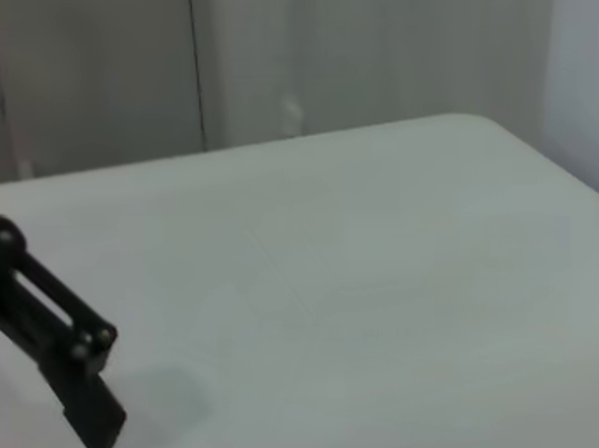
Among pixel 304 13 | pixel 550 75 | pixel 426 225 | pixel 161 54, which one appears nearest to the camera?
pixel 426 225

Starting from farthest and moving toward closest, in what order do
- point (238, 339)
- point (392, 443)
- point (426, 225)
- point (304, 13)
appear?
point (304, 13) → point (426, 225) → point (238, 339) → point (392, 443)

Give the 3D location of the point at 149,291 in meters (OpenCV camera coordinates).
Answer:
(-0.082, 0.037, 0.582)

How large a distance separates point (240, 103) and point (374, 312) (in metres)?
1.12

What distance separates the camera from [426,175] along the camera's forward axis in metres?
0.71

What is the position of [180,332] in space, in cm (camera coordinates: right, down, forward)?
(-6.1, 5.6, 54.6)

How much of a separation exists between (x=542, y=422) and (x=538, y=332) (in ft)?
0.25

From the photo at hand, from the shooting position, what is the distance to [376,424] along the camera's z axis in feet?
1.56

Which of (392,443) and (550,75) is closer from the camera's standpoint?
(392,443)

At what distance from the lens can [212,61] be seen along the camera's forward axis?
1756 millimetres

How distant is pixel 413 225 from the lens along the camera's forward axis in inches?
25.56

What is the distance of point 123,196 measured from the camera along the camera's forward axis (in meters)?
0.69

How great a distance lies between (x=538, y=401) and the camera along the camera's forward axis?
48.9cm

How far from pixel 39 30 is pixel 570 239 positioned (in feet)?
4.21

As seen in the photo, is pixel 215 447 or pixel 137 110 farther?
pixel 137 110

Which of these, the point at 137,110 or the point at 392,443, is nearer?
the point at 392,443

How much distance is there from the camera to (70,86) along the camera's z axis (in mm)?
1797

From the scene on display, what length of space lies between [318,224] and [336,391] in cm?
17.3

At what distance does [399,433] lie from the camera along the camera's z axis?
470 mm

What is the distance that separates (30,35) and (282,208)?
1174 millimetres

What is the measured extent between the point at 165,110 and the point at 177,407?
4.684 ft

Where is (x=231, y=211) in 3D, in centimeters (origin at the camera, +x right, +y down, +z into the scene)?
(-4.3, -0.8, 66.8)

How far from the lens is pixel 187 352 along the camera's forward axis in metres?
0.53
